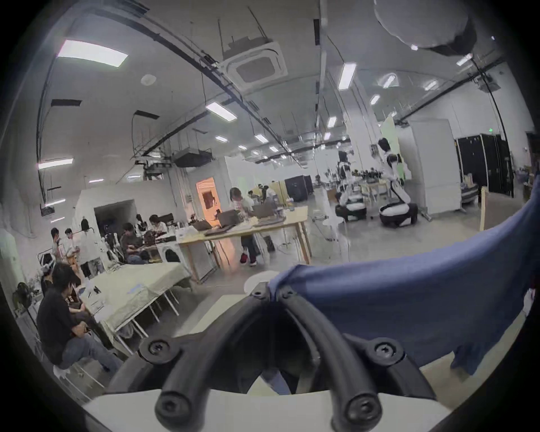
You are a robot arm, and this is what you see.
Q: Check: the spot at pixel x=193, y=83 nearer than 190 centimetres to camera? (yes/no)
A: No
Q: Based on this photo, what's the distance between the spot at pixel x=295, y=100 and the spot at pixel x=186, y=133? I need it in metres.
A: It comes to 5.012 metres.
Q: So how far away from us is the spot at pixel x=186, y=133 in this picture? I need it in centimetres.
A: About 597.7 centimetres.
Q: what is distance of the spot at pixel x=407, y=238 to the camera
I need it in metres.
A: Roughly 1.739 metres.
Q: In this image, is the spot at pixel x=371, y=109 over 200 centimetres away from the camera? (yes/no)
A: Yes
